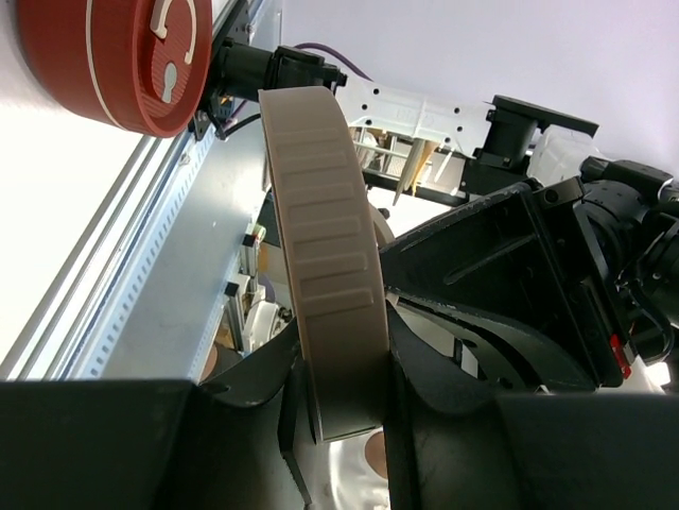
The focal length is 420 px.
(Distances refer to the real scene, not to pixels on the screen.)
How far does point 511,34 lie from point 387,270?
0.74 metres

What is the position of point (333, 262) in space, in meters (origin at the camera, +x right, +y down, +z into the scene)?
(-0.002, 0.002, 0.090)

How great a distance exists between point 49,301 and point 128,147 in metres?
0.14

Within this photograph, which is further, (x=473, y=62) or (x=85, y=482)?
(x=473, y=62)

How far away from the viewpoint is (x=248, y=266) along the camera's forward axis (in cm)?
101.4

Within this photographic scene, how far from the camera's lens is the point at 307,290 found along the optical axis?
0.09 m

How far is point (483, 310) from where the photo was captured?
0.17 metres

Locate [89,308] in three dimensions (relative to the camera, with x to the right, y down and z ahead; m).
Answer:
(-0.217, 0.045, 0.349)

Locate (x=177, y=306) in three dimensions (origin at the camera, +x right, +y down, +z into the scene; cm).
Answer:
(-23.7, 7.2, 58.5)

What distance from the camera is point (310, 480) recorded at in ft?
0.31

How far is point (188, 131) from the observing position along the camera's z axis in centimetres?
47.2

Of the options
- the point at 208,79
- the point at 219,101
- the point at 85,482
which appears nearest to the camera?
the point at 85,482

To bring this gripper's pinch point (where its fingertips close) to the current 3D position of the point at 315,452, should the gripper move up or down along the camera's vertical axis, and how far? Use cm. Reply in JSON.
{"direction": "down", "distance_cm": 3.2}

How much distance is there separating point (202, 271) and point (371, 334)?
2.035 feet

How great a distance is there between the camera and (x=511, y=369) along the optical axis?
0.20 meters

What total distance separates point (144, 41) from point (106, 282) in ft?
0.73

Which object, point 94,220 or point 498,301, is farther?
point 94,220

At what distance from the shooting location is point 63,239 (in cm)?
29.2

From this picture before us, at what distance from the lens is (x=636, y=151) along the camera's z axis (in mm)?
876

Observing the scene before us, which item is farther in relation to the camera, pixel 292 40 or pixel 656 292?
pixel 292 40

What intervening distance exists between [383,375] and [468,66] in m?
0.82

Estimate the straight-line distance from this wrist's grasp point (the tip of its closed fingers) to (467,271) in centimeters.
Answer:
5.6

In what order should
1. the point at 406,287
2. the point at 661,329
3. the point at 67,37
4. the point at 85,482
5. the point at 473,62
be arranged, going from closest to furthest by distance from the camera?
the point at 85,482, the point at 406,287, the point at 67,37, the point at 661,329, the point at 473,62

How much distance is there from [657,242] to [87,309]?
412 millimetres

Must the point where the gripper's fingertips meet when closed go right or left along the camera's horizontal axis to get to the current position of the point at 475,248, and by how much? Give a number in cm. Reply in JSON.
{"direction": "right", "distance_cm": 5.6}

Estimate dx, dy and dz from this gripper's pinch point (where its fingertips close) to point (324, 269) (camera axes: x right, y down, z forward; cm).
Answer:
(-0.5, -1.6, -5.9)

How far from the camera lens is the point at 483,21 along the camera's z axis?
712mm
